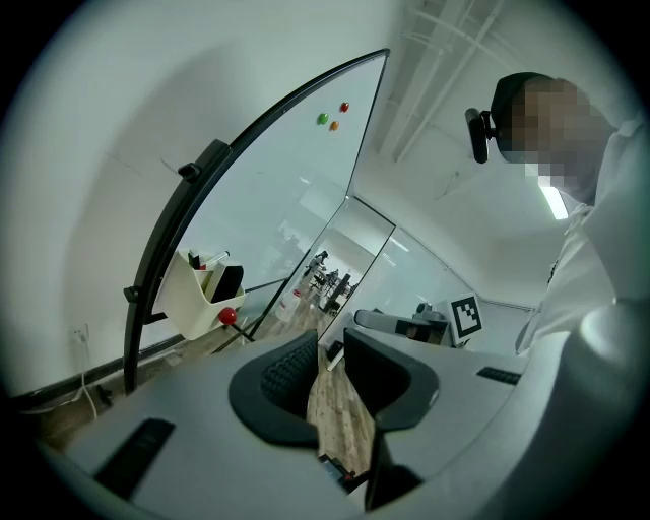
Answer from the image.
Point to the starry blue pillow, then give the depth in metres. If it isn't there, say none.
none
How much distance separates the camera from point (229, 254)?
0.30 metres.
Point (438, 324) and point (376, 190): which one is nearer to the camera?
Point (438, 324).
Give a pixel on the black eraser, and its distance along the optical axis in metres. If it isn't there, say none.
(228, 282), 0.24 metres
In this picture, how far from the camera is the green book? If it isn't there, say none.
none
